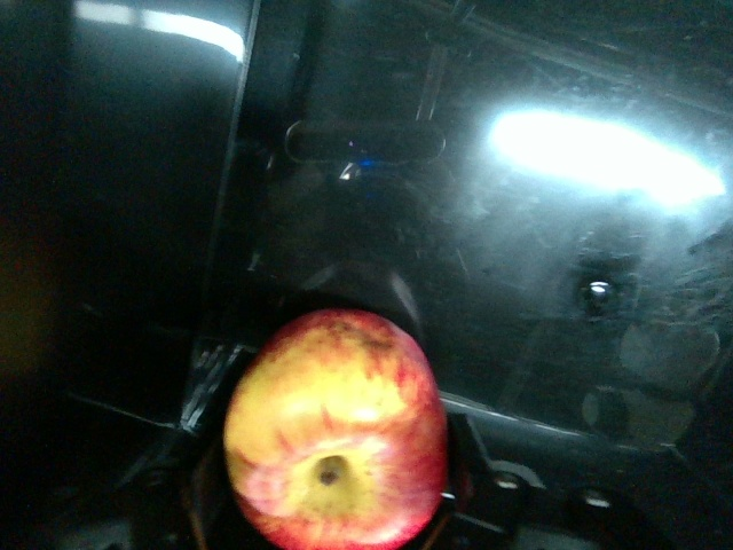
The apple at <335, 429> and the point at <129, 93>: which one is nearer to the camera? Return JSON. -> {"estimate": "apple at <335, 429>"}
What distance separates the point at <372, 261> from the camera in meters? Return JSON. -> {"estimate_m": 0.169}
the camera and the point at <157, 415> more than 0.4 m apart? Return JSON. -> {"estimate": false}
